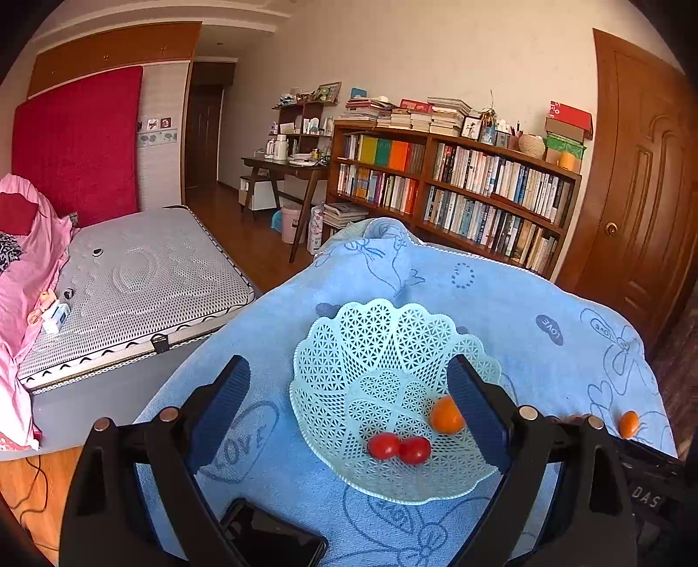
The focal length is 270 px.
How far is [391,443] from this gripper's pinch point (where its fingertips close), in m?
0.123

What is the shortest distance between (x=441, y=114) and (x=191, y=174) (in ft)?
15.978

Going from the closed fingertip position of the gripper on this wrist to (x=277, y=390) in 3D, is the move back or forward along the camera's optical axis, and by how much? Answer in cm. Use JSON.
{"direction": "forward", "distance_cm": 6.7}

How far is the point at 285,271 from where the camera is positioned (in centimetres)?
197.7

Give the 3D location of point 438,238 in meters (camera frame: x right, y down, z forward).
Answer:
(0.522, -0.269, 1.446)

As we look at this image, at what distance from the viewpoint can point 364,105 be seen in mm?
1474

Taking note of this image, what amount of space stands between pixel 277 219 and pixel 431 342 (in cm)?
255.4

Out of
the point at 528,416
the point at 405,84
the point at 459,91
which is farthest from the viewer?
the point at 405,84

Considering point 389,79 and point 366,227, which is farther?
point 389,79

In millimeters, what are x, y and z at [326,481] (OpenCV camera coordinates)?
(-17, 160, 177)

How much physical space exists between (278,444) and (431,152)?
58.80 inches

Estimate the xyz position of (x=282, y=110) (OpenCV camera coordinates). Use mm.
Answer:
(-672, -1838, 2320)

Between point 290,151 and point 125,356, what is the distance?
7.477 ft

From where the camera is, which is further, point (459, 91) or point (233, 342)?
point (459, 91)

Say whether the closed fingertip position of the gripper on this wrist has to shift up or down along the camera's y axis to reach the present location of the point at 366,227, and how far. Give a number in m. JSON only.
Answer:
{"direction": "up", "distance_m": 0.148}

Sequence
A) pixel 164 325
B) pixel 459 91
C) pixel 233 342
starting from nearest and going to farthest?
pixel 233 342 < pixel 164 325 < pixel 459 91

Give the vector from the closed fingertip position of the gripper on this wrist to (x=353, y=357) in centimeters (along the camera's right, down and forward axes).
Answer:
(0.8, 4.1, 14.8)

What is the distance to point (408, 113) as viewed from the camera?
1.280 m

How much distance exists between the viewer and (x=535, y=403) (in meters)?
0.257

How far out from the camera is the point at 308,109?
2.036 meters

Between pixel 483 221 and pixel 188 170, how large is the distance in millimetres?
5114

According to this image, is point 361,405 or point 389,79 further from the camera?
point 389,79

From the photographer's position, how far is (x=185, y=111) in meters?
2.360

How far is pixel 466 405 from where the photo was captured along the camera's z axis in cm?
8.9

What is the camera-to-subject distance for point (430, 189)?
55.73 inches

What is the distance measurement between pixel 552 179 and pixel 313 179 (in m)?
1.566

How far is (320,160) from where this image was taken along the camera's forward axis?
189.7 cm
